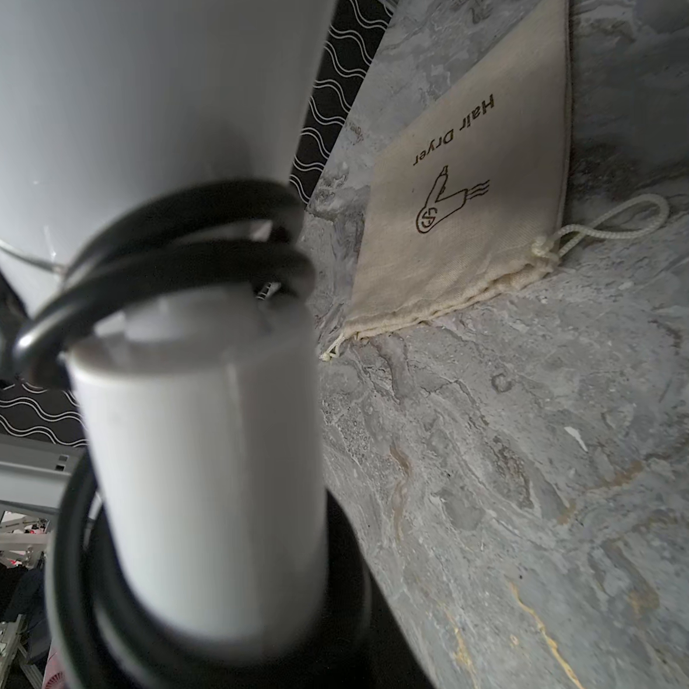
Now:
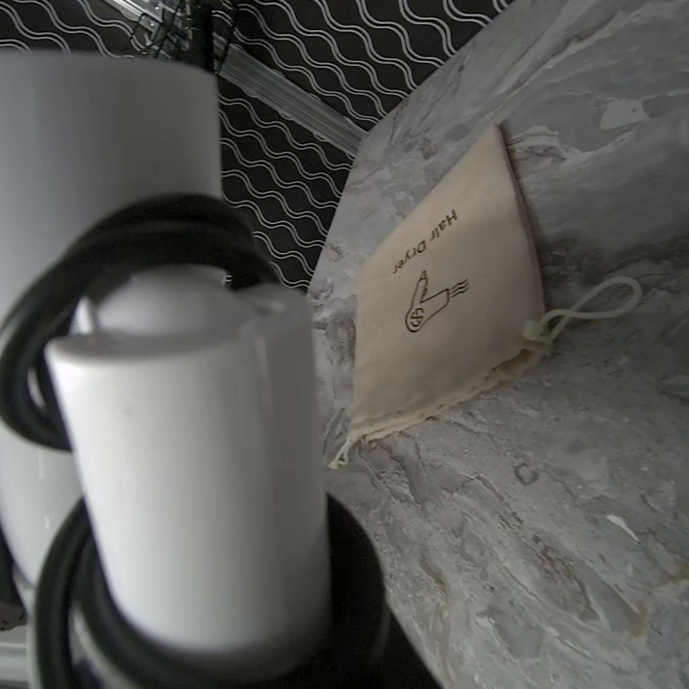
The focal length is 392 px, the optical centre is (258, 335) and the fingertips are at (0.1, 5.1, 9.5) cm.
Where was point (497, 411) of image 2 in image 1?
[489, 322]
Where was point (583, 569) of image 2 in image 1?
[531, 469]
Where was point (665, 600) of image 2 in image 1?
[595, 500]
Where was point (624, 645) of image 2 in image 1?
[549, 529]
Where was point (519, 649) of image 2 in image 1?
[460, 523]
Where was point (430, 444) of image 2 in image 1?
[418, 347]
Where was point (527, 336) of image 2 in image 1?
[535, 252]
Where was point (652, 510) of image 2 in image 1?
[607, 427]
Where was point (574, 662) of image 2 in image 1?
[503, 537]
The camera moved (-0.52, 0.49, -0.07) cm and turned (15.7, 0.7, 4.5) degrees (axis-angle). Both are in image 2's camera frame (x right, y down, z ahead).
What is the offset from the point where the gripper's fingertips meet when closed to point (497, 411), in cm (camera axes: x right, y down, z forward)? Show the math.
In image 1: (489, 322)
Lens distortion: small
Corrected for the turn = (489, 322) rotated by (-15.7, -0.7, -4.5) degrees = (490, 412)
Disparity in x = 490 - 497 = -7 px, too small to triangulate
Depth ≈ 26.6 cm
Right of the camera ≈ 16.3 cm
Down from the camera ≈ 4.8 cm
From the fingertips = (right, down, depth) - fingertips = (16.3, 4.8, 26.6) - (0.1, 5.1, 9.5) = (16.2, -0.3, 17.1) cm
Between the fingers? no
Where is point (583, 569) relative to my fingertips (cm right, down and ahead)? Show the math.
In image 1: (531, 469)
Lens distortion: small
Corrected for the turn = (531, 469) rotated by (-15.7, -0.7, -4.5) degrees = (576, 577)
Disparity in y = 577 - 569 = 8 px, too small to triangulate
Depth ≈ 19.2 cm
Right of the camera ≈ 16.0 cm
Down from the camera ≈ 10.7 cm
From the fingertips = (right, down, depth) - fingertips = (16.0, 10.7, 19.2) - (0.1, 5.1, 9.5) = (15.9, 5.6, 9.7) cm
Between the fingers? no
